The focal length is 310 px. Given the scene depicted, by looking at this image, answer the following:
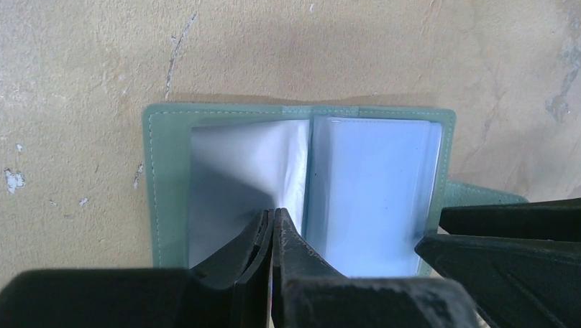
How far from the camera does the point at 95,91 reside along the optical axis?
0.115 m

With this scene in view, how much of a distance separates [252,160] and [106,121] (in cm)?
6.0

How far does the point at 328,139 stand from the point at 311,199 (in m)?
0.033

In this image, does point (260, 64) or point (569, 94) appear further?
point (569, 94)

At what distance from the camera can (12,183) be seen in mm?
111

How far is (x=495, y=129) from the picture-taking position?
0.216 m

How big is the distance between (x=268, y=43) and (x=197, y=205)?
0.079 meters

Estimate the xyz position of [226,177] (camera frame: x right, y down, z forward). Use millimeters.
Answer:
(-29, 6, 140)

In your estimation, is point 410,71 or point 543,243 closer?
point 543,243

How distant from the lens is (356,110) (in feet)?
0.540

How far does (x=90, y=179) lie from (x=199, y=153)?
0.043 m

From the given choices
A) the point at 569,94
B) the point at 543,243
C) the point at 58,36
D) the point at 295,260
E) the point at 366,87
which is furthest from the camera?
the point at 569,94

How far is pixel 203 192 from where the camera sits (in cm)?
13.8

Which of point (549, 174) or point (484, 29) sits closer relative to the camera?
point (484, 29)

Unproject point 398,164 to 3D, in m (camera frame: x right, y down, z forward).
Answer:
(0.057, 0.000, 0.162)

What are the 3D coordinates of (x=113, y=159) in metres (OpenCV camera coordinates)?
(-0.071, -0.002, 0.123)

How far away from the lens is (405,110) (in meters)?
0.178

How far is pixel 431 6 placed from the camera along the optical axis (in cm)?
16.9

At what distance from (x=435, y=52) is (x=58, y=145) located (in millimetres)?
191

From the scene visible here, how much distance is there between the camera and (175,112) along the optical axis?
0.421ft

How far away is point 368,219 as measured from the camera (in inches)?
6.42

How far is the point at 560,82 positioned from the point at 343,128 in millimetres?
208

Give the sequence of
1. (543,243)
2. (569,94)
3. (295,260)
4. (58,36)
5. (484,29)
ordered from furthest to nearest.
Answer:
1. (569,94)
2. (484,29)
3. (543,243)
4. (58,36)
5. (295,260)
